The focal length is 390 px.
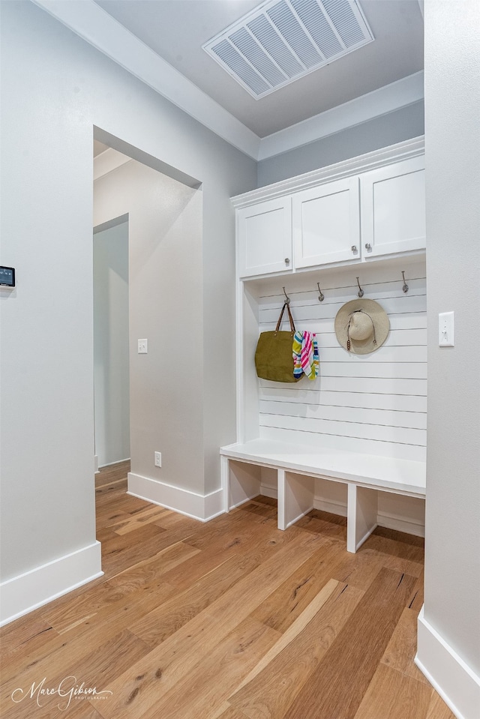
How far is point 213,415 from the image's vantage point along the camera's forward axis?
2619 millimetres

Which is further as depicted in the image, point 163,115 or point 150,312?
point 150,312

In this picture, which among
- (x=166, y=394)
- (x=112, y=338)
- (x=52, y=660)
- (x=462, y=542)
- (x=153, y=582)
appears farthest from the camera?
(x=112, y=338)

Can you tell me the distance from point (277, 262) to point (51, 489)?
185 cm

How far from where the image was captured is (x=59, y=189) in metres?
1.78

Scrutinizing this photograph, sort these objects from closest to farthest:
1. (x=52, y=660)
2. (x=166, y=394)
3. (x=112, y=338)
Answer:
(x=52, y=660)
(x=166, y=394)
(x=112, y=338)

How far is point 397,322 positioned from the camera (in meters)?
2.38

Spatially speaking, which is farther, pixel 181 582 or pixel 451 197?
pixel 181 582

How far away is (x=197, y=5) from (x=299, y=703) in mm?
2852

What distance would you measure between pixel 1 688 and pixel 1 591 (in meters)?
0.37

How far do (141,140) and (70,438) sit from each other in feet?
5.36

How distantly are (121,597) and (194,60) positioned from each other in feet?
9.20

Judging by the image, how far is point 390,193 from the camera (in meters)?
2.12

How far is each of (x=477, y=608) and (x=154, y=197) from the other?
2850mm

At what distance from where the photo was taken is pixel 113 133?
201 centimetres

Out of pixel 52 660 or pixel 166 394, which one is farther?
pixel 166 394

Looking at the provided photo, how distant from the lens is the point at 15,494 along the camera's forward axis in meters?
1.63

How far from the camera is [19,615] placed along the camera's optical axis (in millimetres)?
1631

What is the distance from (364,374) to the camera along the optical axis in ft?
8.27

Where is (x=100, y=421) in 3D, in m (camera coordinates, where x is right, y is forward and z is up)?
(-1.38, 3.88, -0.62)

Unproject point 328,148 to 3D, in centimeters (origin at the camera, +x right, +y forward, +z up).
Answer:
(62, 271, 147)

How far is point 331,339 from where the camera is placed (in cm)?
267

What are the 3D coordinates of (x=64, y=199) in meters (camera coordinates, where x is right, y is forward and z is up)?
(-0.81, 1.80, 0.74)
